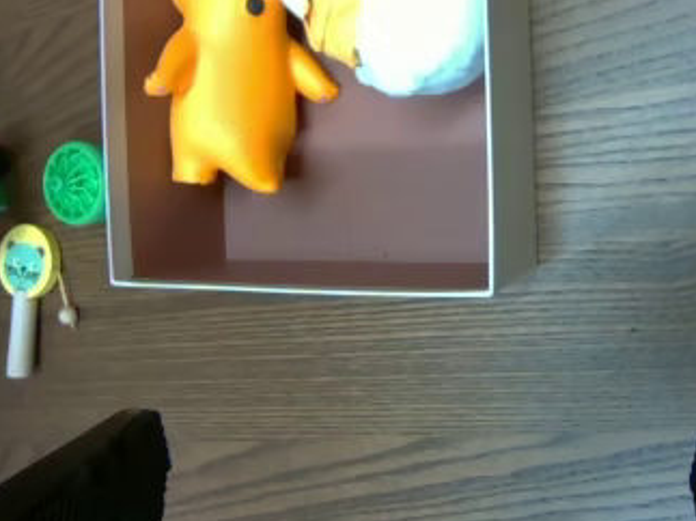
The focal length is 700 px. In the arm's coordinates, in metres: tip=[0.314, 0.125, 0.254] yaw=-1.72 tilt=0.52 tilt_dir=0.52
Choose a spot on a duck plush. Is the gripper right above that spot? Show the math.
Duck plush: at (388, 3)
Where the gripper would land: (597, 252)
Gap right in the image ≈ -0.086 m
Gap up in the image ≈ 0.114 m
Image right, in the arm's axes = (cos(yaw), sin(yaw)) = (cos(-1.72), sin(-1.72)) = (-0.149, -0.989)
Image up, in the arm's axes = (-sin(yaw), cos(yaw)) = (0.989, -0.149)
Move = gap right · image right + gap up · image up = -0.086 · (-0.149, -0.989) + 0.114 · (0.989, -0.149) = (0.126, 0.068) m
Goal = tip + move = (0.314, 0.125) + (0.126, 0.068) = (0.440, 0.193) m
Length of the move = √(0.126² + 0.068²) = 0.143 m
Lined up (within 0.02 m)? 0.143 ≥ 0.02, so no
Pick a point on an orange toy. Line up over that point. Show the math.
Orange toy: at (235, 67)
Where the gripper would land: (597, 252)
Gap right in the image ≈ -0.171 m
Gap up in the image ≈ 0.090 m
Image right, in the arm's axes = (cos(yaw), sin(yaw)) = (cos(-1.72), sin(-1.72)) = (-0.149, -0.989)
Image up, in the arm's axes = (-sin(yaw), cos(yaw)) = (0.989, -0.149)
Move = gap right · image right + gap up · image up = -0.171 · (-0.149, -0.989) + 0.090 · (0.989, -0.149) = (0.114, 0.156) m
Goal = tip + move = (0.314, 0.125) + (0.114, 0.156) = (0.428, 0.281) m
Length of the move = √(0.114² + 0.156²) = 0.193 m
Already lined up (within 0.02 m)? 0.193 ≥ 0.02, so no
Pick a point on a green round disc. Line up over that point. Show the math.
Green round disc: at (72, 177)
Where the gripper would land: (597, 252)
Gap right in the image ≈ -0.317 m
Gap up in the image ≈ 0.034 m
Image right, in the arm's axes = (cos(yaw), sin(yaw)) = (cos(-1.72), sin(-1.72)) = (-0.149, -0.989)
Image up, in the arm's axes = (-sin(yaw), cos(yaw)) = (0.989, -0.149)
Move = gap right · image right + gap up · image up = -0.317 · (-0.149, -0.989) + 0.034 · (0.989, -0.149) = (0.081, 0.308) m
Goal = tip + move = (0.314, 0.125) + (0.081, 0.308) = (0.395, 0.433) m
Length of the move = √(0.081² + 0.308²) = 0.318 m
Already lined up (within 0.02 m)? 0.318 ≥ 0.02, so no
